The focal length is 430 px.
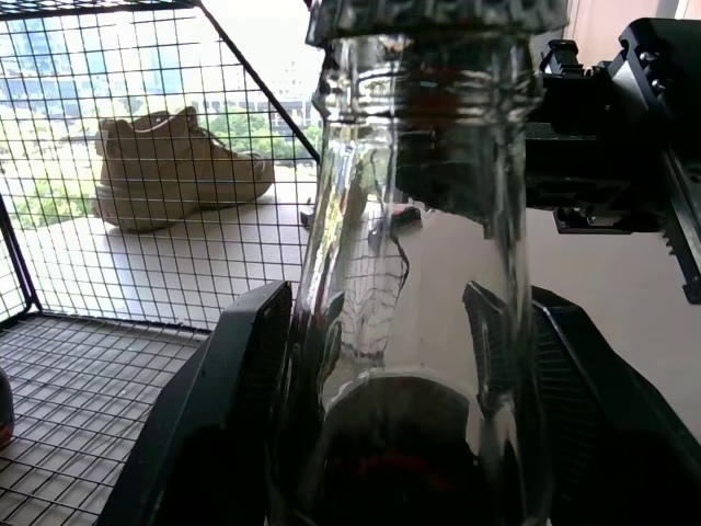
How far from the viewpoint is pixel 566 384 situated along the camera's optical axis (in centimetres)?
6.5

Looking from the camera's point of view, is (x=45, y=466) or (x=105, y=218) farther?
(x=105, y=218)

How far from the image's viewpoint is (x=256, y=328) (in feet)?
0.232

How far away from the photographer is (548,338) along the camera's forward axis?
0.070 meters

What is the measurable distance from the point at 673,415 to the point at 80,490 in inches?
8.84

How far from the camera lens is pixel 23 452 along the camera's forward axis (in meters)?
0.209

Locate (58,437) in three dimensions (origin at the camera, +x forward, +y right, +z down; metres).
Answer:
(0.217, -0.149, 0.089)

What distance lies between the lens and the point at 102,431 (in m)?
0.221

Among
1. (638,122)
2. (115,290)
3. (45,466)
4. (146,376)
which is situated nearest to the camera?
(638,122)

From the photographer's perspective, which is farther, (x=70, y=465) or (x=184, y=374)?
(x=70, y=465)

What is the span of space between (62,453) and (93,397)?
0.136ft

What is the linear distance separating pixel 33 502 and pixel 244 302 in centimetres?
18.4

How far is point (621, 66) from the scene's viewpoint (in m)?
0.118

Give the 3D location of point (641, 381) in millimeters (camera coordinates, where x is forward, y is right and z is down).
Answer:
(62, 43, 17)

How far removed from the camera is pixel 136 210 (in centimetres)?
50.0

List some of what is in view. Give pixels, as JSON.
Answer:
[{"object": "glass", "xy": [422, 275]}]

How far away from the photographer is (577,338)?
6.8 centimetres

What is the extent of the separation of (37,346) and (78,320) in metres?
0.038
